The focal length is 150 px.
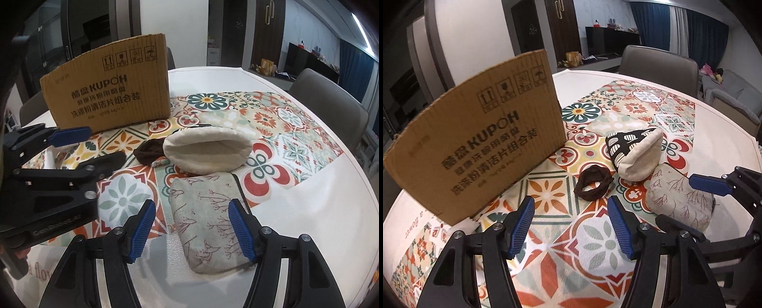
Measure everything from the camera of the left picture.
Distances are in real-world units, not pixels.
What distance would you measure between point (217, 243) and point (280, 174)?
137mm

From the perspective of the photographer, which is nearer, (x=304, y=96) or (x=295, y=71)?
(x=304, y=96)

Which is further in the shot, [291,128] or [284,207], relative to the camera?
[291,128]

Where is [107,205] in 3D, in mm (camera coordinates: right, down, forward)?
(-100, 51, 148)

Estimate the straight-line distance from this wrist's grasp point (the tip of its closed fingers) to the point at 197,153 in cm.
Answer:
6.1

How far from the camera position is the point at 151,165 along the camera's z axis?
18.8cm

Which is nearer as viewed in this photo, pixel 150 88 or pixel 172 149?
pixel 172 149

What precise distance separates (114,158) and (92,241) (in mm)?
74

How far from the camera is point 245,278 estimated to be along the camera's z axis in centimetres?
10.0

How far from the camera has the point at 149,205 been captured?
0.354 ft

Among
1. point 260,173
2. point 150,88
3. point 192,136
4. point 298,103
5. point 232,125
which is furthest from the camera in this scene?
point 298,103

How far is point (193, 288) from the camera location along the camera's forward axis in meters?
0.10

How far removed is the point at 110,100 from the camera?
195 millimetres

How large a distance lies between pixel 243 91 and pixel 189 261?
1.352 ft

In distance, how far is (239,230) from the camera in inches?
3.53

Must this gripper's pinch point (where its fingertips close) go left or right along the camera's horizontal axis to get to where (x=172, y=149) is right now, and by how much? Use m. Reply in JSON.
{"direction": "left", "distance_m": 0.022}

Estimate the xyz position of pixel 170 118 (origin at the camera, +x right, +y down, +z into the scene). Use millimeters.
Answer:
(-38, -84, 261)

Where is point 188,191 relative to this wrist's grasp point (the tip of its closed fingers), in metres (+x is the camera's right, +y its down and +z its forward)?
(-0.004, -0.011, 0.003)

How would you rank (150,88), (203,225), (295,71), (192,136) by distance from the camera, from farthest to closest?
(295,71)
(150,88)
(192,136)
(203,225)

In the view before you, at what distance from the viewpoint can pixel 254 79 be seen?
0.47 meters

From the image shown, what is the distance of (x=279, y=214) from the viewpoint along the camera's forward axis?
14.1cm

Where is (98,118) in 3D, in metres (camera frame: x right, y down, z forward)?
(-0.166, -0.080, 0.211)

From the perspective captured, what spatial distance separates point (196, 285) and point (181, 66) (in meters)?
1.50

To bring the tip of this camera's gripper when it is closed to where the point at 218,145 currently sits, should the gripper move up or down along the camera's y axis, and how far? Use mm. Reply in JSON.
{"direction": "up", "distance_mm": 57}

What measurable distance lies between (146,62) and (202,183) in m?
0.18

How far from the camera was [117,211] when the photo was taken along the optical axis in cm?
14.5

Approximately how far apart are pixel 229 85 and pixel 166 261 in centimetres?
45.1
